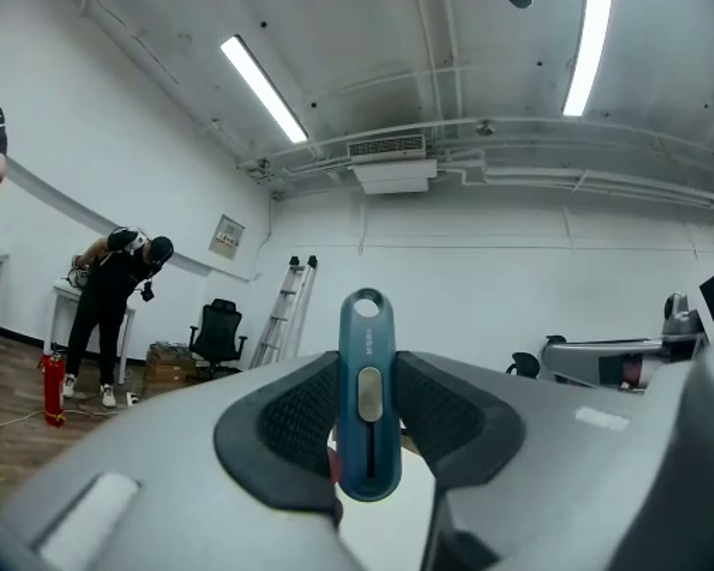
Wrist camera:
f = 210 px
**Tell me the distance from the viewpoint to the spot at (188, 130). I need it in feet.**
Maybe 6 feet.

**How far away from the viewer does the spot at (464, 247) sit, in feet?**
7 feet, roughly.

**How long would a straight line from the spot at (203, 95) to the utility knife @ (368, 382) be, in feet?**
Around 10 feet.

